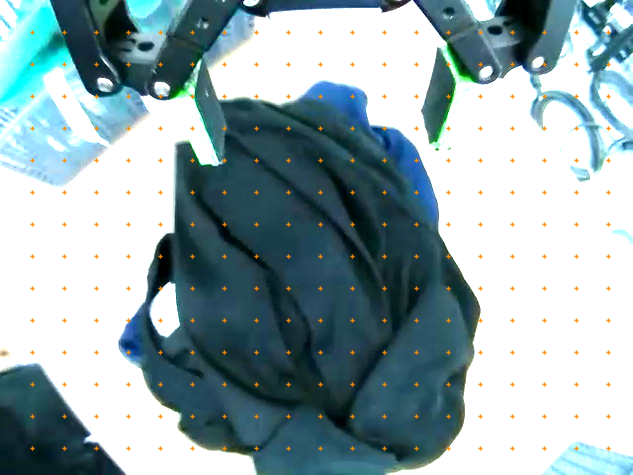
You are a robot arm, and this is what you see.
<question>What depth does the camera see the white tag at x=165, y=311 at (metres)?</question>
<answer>0.215 m</answer>
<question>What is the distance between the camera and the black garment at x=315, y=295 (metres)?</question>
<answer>0.214 m</answer>
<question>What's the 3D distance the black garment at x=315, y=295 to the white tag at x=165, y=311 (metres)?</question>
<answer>0.098 m</answer>
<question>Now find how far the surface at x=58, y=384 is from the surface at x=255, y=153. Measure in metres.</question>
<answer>0.307 m</answer>
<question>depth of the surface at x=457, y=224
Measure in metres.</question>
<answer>0.332 m</answer>
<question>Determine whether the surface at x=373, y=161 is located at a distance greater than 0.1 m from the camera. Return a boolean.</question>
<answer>true</answer>
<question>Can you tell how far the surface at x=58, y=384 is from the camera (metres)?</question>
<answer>0.275 m</answer>
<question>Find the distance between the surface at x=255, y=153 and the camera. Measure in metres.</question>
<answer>0.240 m</answer>
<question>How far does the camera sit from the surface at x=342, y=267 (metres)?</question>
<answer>0.219 m</answer>
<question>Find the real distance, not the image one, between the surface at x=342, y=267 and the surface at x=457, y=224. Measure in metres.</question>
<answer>0.168 m</answer>
